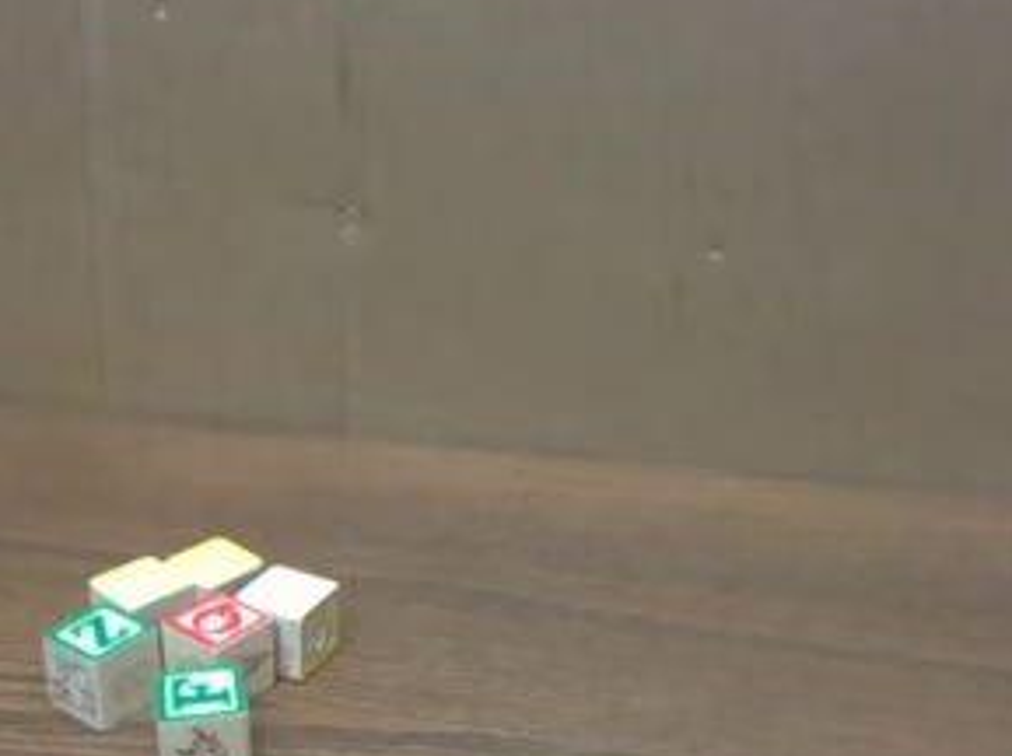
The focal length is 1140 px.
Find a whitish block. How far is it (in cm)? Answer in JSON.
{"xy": [103, 645], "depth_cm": 40.5}
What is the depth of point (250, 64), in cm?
58.0
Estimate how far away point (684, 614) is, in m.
0.490
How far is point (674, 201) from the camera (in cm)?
56.1
